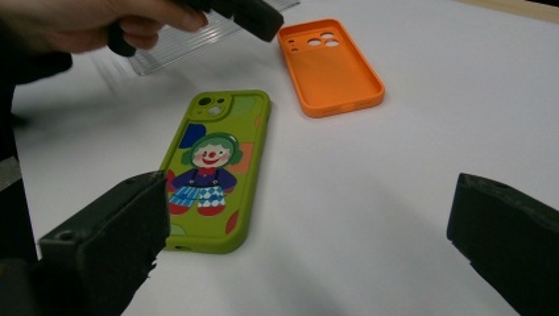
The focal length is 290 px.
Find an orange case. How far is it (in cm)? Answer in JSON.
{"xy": [338, 84], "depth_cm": 27.5}
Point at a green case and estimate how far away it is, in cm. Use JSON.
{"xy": [210, 165], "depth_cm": 21.6}
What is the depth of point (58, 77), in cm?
36.3
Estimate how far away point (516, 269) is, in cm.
6.9
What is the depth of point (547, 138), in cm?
20.6
